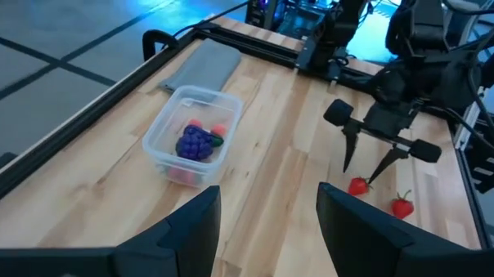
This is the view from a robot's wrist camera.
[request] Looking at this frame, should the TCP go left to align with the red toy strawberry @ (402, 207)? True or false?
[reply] False
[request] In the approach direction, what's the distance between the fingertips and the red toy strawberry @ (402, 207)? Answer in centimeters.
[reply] Approximately 29.2 cm.
